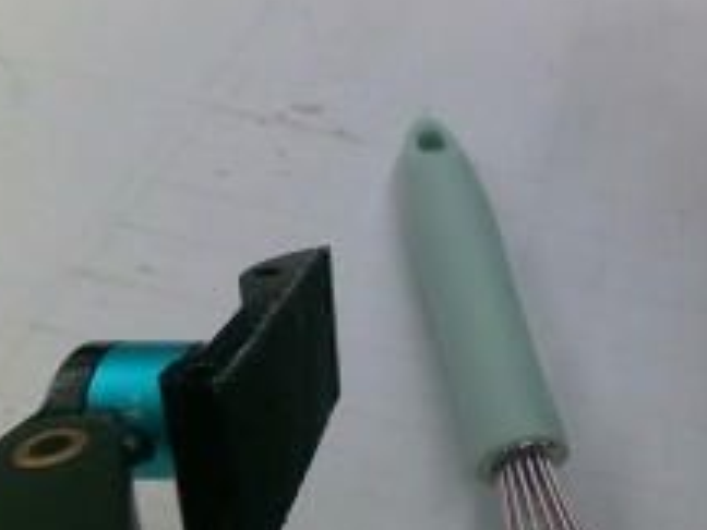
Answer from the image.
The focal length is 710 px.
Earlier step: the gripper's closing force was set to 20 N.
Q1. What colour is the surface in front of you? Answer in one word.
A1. White

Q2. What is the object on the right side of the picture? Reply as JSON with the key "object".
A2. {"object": "whisk"}

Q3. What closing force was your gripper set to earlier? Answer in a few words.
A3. It was 20 N.

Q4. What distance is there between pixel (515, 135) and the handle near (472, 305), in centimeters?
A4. 10.4 cm

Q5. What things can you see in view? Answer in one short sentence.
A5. I can see a whisk with a pale green handle and part of my gripper.

